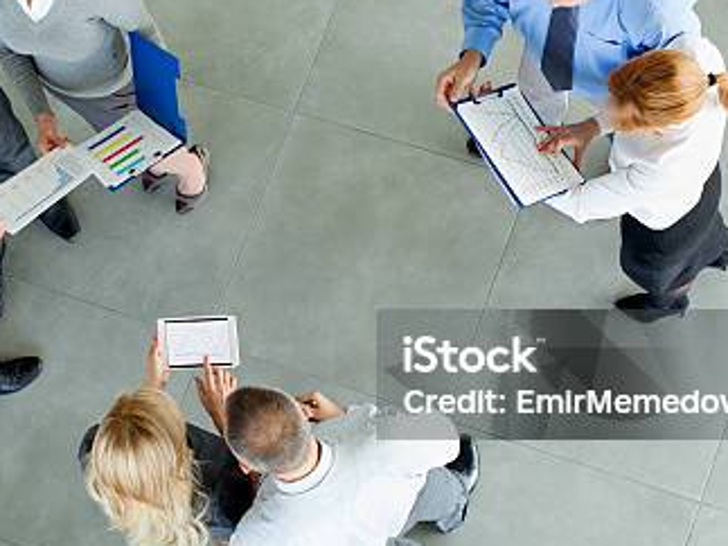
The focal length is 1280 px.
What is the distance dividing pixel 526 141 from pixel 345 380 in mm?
1039

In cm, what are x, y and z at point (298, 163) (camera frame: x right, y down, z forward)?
(-23, -38, 449)

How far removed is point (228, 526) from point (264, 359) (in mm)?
984

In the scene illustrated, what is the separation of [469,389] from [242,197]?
1.02m

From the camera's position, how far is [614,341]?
4.30 metres

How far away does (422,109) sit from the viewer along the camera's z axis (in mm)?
4539

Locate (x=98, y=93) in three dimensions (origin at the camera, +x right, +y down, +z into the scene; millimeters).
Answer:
(-807, -544, 3826)

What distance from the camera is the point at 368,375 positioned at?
4277 millimetres

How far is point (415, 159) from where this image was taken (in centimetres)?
448

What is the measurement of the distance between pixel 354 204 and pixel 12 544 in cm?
162

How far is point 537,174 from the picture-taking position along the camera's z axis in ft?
12.2

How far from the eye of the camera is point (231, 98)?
4.58 meters

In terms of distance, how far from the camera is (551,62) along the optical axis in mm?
3632

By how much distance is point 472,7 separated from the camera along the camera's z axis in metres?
3.67

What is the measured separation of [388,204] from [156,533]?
1.79 metres

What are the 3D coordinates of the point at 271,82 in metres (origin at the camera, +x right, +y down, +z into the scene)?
(-0.33, -0.69, 4.59)

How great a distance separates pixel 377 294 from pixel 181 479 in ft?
5.15

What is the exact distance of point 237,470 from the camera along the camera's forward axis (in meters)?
3.36
